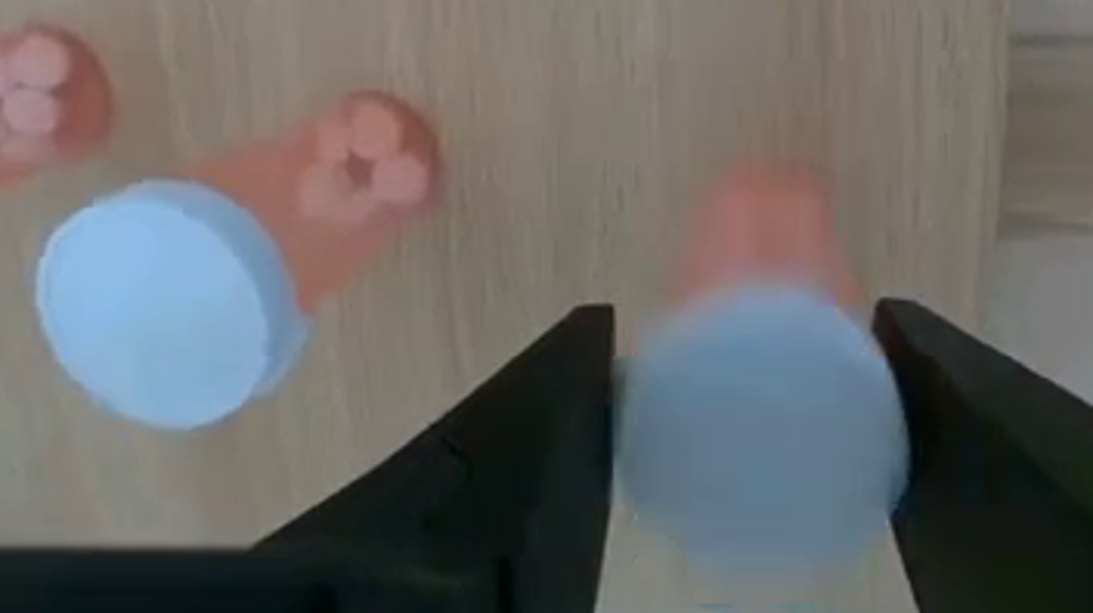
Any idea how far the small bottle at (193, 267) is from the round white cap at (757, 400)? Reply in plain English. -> The 3D distance between the small bottle at (193, 267) and the round white cap at (757, 400) comes to 5.6cm.
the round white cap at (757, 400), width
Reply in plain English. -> The width across the round white cap at (757, 400) works out to 2.5cm.
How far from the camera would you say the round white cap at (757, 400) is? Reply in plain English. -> Relative to the camera, the round white cap at (757, 400) sits at a depth of 8.7cm.
